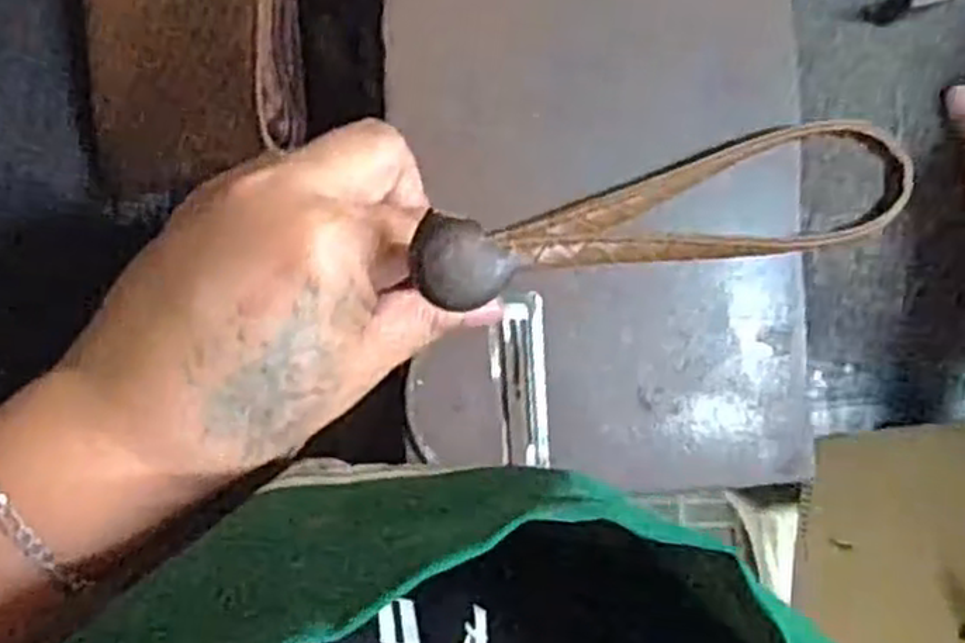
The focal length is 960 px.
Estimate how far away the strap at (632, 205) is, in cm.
30.2
